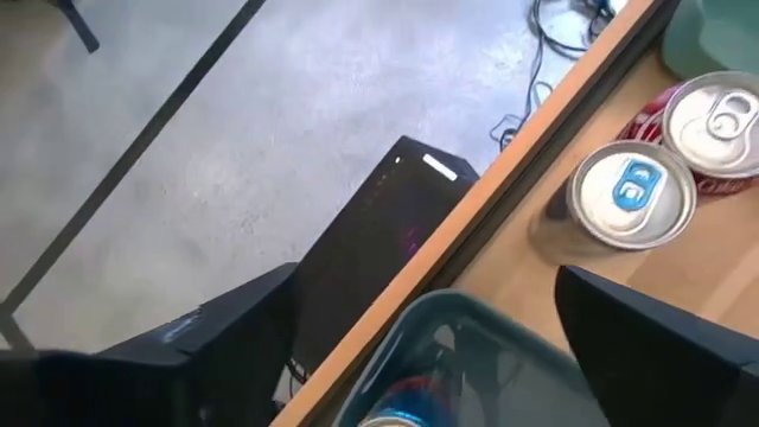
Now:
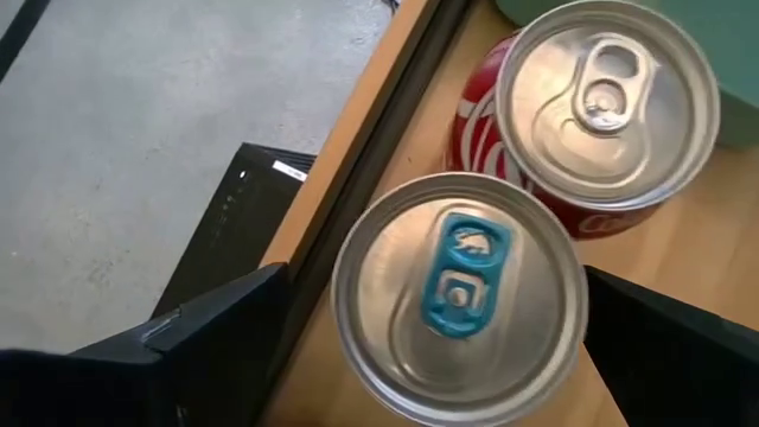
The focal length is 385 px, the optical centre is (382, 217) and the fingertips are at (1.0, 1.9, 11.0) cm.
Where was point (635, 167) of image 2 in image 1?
[737, 158]
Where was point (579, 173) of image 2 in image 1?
[703, 157]
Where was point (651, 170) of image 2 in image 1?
[747, 161]
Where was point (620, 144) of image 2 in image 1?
[730, 145]
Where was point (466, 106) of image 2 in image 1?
[642, 117]
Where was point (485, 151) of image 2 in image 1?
[651, 139]
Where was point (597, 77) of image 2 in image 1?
[723, 111]
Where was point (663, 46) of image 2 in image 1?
out of view
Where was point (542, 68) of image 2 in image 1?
[693, 103]
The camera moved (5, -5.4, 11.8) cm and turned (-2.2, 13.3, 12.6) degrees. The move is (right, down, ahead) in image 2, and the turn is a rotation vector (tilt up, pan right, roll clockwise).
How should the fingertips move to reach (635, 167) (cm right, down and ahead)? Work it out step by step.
Match in image 1: (737, 158)
Lens distortion: small
Corrected for the turn = (737, 158) rotated by (2.2, -13.3, -12.6) degrees = (583, 97)
Parallax in y = 97 - 167 = -70 px
Pixels from centre = 97 - 217 = -120 px
Depth = (focal length * move down - pixels from centre * move ahead) / parallax = (385 * (-5.4) - (-120) * 11.8) / (-70) = (-2079 - (-1416)) / (-70) = -663 / (-70) = 9.5 cm
Right of the camera = (x - centre x) * depth / focal length = (635 - 382) * 9.5 / 385 = 6.2 cm
Down from the camera = (y - centre y) * depth / focal length = (167 - 217) * 9.5 / 385 = -1.2 cm
From the fingertips = (right, down, depth) - fingertips = (6.2, -1.2, 9.5) - (1.0, 1.9, 11.0) = (5.2, -3.1, -1.5) cm
Between the fingers? no
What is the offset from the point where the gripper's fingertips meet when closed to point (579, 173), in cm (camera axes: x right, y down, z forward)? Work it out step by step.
Match in image 1: (703, 157)
Lens distortion: small
Corrected for the turn = (703, 157) rotated by (2.2, -13.3, -12.6) degrees = (558, 100)
Parallax in y = 100 - 173 = -73 px
Pixels from centre = 100 - 217 = -117 px
Depth = (focal length * move down - pixels from centre * move ahead) / parallax = (385 * (-5.4) - (-117) * 11.8) / (-73) = (-2079 - (-1380.6)) / (-73) = -698.4 / (-73) = 9.6 cm
Right of the camera = (x - centre x) * depth / focal length = (579 - 382) * 9.6 / 385 = 4.9 cm
Down from the camera = (y - centre y) * depth / focal length = (173 - 217) * 9.6 / 385 = -1.1 cm
From the fingertips = (right, down, depth) - fingertips = (4.9, -1.1, 9.6) - (1.0, 1.9, 11.0) = (3.9, -3.0, -1.4) cm
Between the fingers? no
